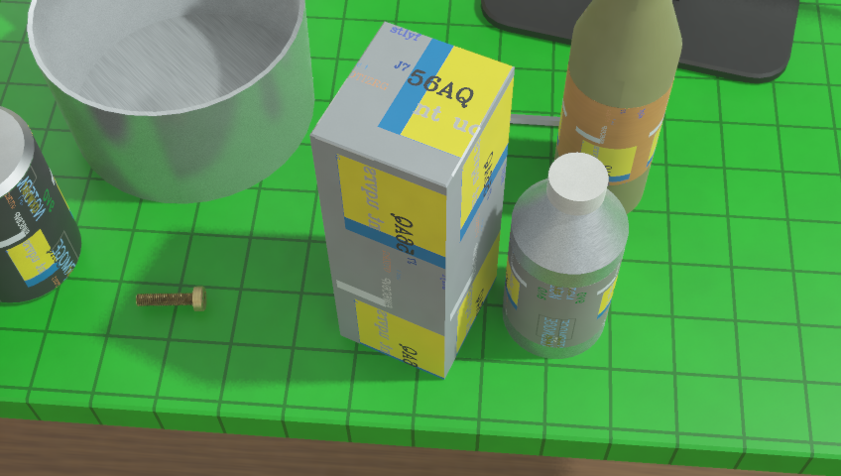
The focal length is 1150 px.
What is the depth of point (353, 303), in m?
0.650
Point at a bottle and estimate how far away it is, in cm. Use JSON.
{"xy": [563, 259], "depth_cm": 59.7}
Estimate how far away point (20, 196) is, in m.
0.635
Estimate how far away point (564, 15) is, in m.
0.816
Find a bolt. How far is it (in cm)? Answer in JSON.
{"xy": [176, 298], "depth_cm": 69.8}
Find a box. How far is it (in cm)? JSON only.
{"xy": [414, 193], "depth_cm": 52.5}
